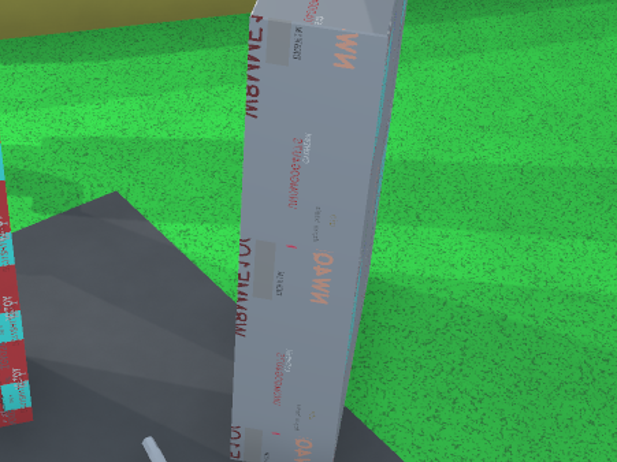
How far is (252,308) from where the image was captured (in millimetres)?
585

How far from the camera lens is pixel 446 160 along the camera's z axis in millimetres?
908

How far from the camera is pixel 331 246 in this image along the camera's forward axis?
0.55 metres

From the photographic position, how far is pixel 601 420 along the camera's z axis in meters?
0.71

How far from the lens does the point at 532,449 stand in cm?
68.7

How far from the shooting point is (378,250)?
0.82 metres

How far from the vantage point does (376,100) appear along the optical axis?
19.45 inches

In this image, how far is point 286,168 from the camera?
526 mm

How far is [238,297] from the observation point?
22.90 inches
